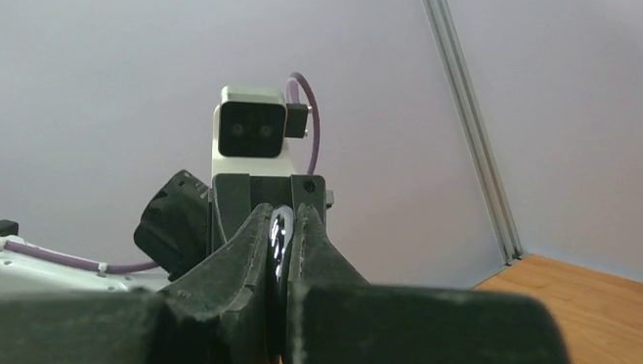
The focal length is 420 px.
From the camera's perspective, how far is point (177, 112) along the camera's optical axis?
694mm

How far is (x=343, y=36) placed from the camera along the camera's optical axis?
2.599 feet

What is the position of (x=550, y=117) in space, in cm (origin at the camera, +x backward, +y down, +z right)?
(-72.0, -10.8, 38.4)

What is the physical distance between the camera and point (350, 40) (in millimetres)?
797

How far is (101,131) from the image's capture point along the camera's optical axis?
2.141 ft

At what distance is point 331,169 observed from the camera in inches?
31.57

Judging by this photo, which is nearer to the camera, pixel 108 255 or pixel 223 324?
pixel 223 324

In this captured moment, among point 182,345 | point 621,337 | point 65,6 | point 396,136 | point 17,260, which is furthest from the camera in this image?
point 396,136

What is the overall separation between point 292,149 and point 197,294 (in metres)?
0.694

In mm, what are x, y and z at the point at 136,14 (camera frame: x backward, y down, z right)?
(-658, -275, -304)

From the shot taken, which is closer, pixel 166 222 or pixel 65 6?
pixel 166 222

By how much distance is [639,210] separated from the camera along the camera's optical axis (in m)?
0.647

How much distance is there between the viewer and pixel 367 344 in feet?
0.106

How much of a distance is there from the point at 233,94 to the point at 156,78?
49.4 centimetres

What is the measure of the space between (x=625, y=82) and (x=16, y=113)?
0.886 m

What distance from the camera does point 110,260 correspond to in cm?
67.0

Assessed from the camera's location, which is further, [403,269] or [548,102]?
[403,269]

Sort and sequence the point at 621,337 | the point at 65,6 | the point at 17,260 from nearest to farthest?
the point at 17,260, the point at 621,337, the point at 65,6

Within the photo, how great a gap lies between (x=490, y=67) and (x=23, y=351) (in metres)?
0.866

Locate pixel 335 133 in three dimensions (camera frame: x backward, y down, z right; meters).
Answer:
(-0.800, -0.092, 0.026)

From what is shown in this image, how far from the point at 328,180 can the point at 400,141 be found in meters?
0.171

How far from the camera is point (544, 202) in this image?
802 mm

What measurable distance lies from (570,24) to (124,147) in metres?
0.715
